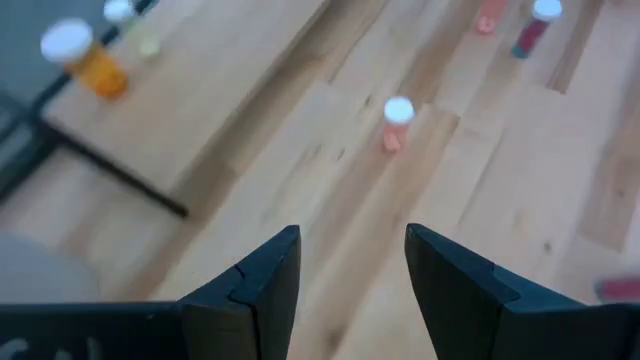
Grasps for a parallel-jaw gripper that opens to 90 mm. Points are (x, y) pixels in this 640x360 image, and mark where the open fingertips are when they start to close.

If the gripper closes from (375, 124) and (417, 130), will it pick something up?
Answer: Yes

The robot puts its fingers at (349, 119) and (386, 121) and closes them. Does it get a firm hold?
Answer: No

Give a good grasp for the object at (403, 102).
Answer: [[372, 124], [419, 132]]

